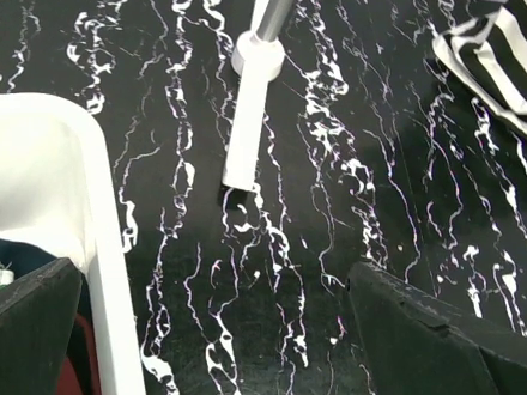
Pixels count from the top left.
Determine the left-right offset of the white basket at [110, 262] from the fingertips.
left: 5.6 centimeters

For this image, determine the depth of the white basket at [110, 262].
24.2 centimeters

